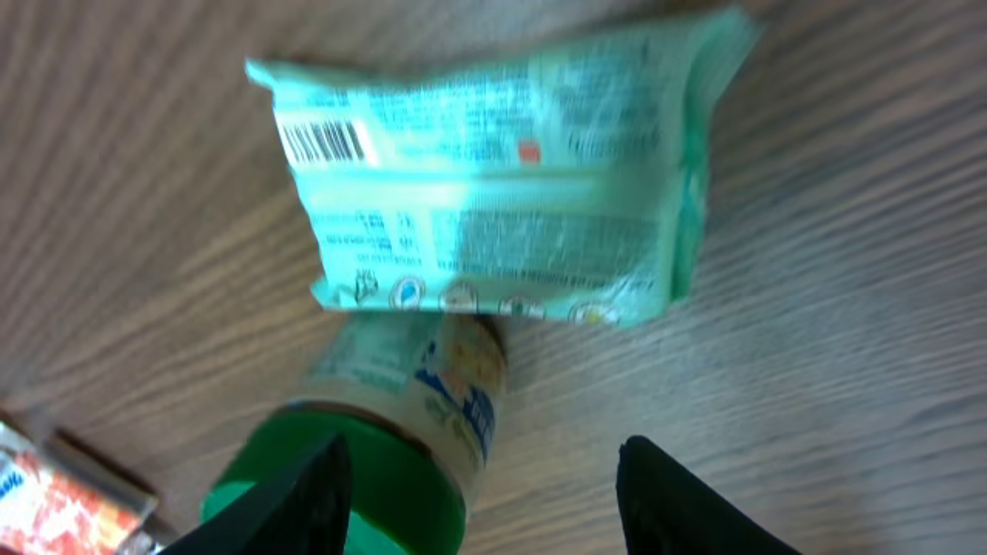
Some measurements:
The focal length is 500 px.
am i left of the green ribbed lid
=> no
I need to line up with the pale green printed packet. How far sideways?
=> right 3 mm
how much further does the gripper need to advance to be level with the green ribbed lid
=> 9 mm
